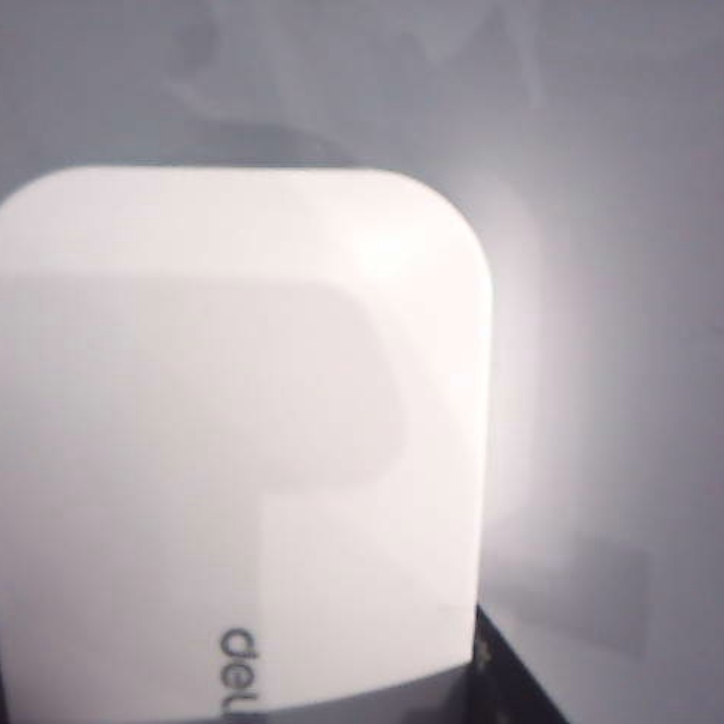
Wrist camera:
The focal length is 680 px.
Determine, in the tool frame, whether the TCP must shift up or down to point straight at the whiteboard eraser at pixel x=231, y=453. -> up
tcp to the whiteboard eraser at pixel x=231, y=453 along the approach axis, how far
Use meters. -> 0.006 m
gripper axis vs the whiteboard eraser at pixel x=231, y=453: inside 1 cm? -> no
